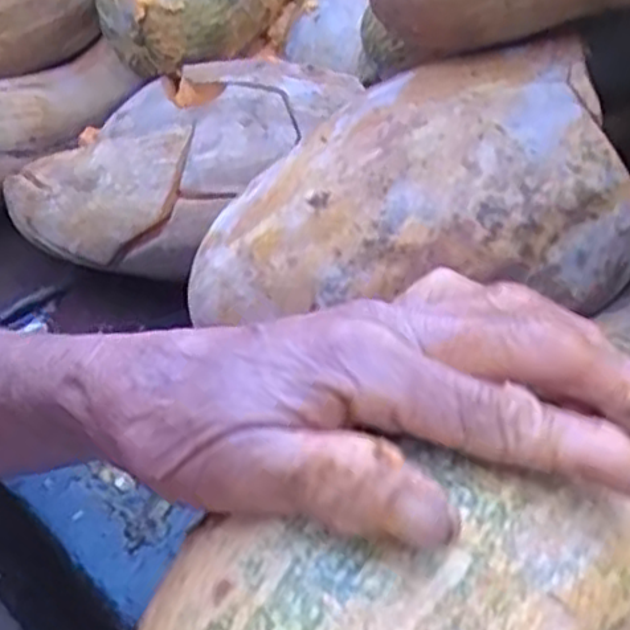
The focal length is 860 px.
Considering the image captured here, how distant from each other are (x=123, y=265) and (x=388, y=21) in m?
0.218

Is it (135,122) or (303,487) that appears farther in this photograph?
(135,122)

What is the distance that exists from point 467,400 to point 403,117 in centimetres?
17.6

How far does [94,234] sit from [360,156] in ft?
0.643

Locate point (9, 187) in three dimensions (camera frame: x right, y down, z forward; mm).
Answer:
(-187, -79, 538)

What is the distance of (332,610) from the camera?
0.712 ft

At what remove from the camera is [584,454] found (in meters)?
0.233

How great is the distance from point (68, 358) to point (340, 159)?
0.156 m

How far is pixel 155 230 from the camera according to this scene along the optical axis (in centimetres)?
49.3

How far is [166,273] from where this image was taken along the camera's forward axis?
501mm

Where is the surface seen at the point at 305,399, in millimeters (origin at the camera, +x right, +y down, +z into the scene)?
(-3, 23, 240)

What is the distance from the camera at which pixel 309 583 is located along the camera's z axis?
0.223 metres

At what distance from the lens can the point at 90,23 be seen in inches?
24.11

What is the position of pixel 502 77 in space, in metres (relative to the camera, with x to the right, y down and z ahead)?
(0.083, -0.105, 0.371)

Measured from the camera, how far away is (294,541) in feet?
0.767

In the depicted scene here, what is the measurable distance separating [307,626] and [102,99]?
0.486 meters

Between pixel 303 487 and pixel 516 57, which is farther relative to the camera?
pixel 516 57

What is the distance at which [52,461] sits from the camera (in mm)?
323

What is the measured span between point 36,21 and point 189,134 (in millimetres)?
182

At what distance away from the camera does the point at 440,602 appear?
21.9 cm

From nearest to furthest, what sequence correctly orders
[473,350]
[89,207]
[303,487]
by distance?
[303,487] → [473,350] → [89,207]

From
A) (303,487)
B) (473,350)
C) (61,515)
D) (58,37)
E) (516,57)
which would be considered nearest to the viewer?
(303,487)

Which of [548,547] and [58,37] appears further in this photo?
[58,37]
